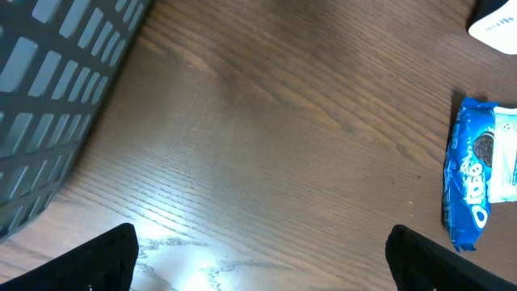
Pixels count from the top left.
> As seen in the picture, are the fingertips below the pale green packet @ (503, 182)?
yes
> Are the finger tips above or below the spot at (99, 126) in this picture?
below
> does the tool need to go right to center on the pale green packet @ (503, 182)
yes
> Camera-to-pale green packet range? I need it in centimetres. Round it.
approx. 34 centimetres
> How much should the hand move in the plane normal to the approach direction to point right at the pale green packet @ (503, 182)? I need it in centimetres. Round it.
32 centimetres to the right, 12 centimetres down
